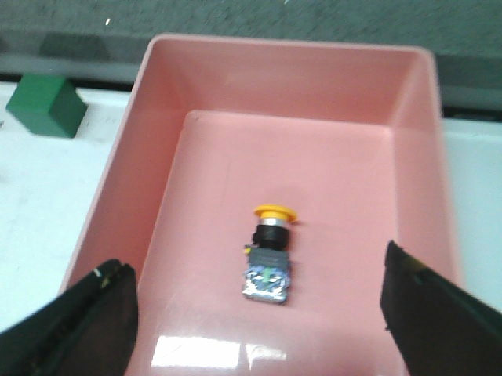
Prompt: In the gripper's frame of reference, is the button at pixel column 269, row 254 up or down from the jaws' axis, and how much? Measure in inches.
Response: Down: 3.7 inches.

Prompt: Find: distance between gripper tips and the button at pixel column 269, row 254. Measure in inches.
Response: 7.7 inches.

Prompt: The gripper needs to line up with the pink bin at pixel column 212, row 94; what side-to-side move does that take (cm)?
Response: Left: 4.2 centimetres.

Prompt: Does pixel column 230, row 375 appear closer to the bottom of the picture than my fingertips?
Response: Yes.

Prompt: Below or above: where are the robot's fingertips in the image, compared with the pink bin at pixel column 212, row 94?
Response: Below.

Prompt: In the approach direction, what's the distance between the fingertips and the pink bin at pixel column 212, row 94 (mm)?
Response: 300 millimetres.

